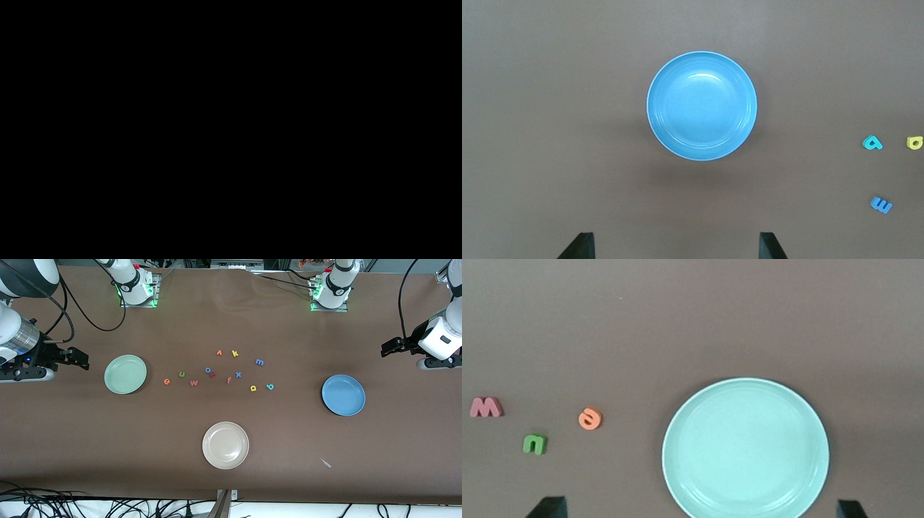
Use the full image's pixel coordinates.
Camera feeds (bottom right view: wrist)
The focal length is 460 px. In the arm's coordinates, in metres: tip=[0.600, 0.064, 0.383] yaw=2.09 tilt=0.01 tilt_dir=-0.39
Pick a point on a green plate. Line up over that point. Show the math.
Green plate: pixel (745, 457)
Where the gripper would land: (726, 354)
Error right in the picture ≈ 0.020 m
Error up in the picture ≈ -0.128 m
Picture right, in the arm's axes = (cos(yaw), sin(yaw)) = (cos(2.09), sin(2.09)) = (-0.496, 0.868)
Picture up, in the arm's axes = (-sin(yaw), cos(yaw)) = (-0.868, -0.496)
Move = error right × picture right + error up × picture up = 0.020 × (-0.496, 0.868) + (-0.128) × (-0.868, -0.496) = (0.101, 0.081) m
Target = tip + move = (0.600, 0.064) + (0.101, 0.081) = (0.701, 0.145) m
Length of the move = √(0.101² + 0.081²) = 0.129 m
Lined up already (within 0.02 m)? 0.129 ≥ 0.02, so no
